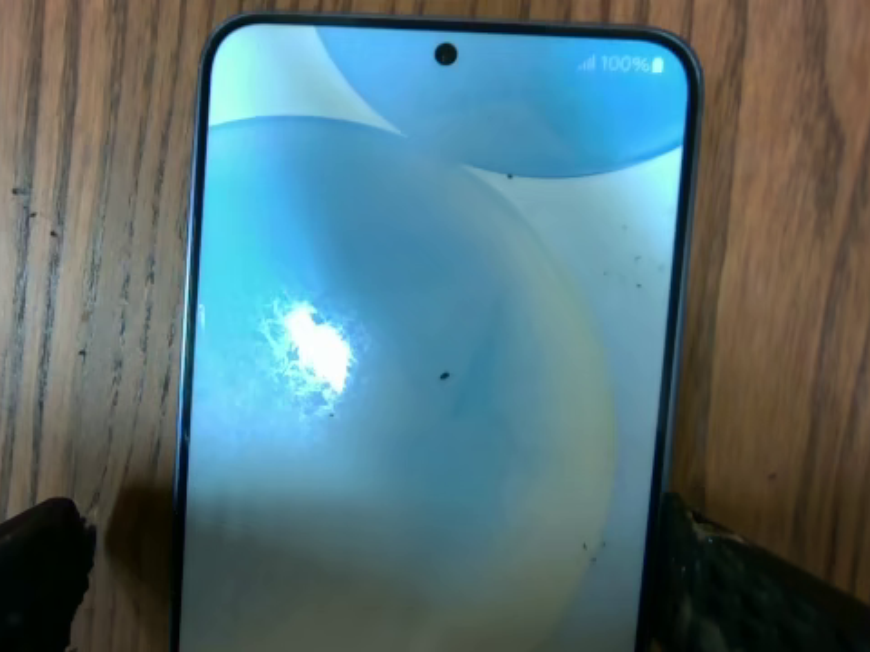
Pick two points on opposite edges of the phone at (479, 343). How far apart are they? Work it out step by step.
Physical size ≈ 7.8 cm
Endpoints: (185, 327), (679, 355)
Apparent size = √((679 − 185)² + (355 − 327)²) = 495 px
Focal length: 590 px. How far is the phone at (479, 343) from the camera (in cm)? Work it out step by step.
Depth = focal length × physical size / apparent size = 590 × 7.8 / 495 = 9.3 cm
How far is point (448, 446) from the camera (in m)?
0.092
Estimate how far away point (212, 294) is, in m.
0.093
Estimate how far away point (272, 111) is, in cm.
9.0
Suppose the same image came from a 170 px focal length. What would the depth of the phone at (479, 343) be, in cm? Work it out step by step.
Depth = focal length × physical size / apparent size = 170 × 7.8 / 495 = 2.7 cm
